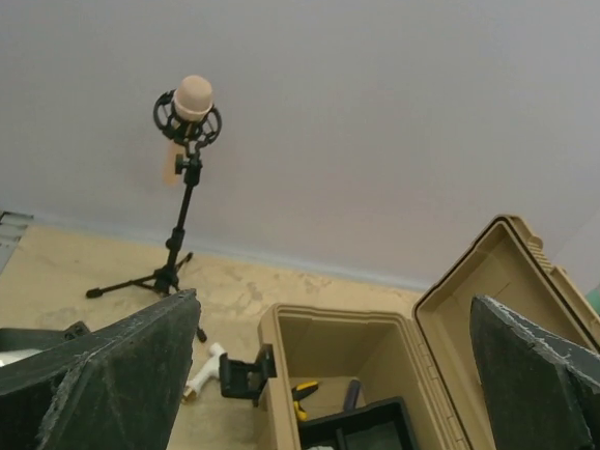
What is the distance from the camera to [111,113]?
74.4 centimetres

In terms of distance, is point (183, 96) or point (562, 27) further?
point (562, 27)

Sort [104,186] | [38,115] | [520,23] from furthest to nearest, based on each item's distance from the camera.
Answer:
[104,186], [38,115], [520,23]

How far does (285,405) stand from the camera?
53.1 centimetres

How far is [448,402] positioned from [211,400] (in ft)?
1.154

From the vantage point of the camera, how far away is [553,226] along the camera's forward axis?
0.987 meters

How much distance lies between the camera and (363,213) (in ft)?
2.993

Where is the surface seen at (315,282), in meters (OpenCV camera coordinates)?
(0.036, 0.123, 0.960)

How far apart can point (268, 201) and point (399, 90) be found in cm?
32.2

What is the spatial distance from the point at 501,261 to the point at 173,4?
58.3cm

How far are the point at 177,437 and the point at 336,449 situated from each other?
0.223m

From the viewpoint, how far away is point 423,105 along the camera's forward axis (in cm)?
75.6

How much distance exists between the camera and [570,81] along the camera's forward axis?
741mm

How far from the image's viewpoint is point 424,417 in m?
0.618

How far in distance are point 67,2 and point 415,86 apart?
51.4cm

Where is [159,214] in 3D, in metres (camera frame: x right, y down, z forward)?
(-0.262, -0.020, 0.883)

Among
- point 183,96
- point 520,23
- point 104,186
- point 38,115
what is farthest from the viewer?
point 104,186

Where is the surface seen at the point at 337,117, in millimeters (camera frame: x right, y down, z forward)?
(66, -184, 765)

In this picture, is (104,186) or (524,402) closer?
(524,402)

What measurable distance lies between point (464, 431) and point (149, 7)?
0.721m

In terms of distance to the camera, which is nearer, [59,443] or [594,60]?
[59,443]

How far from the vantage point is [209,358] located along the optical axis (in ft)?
2.448

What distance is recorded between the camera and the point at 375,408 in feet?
2.090
